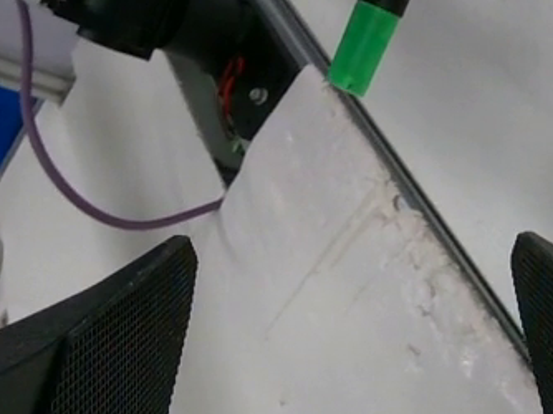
forward gap from the jaw tips along the approach axis to the green cap (m): 0.092
end effector lateral offset to the green cap (m): 0.005 to the right
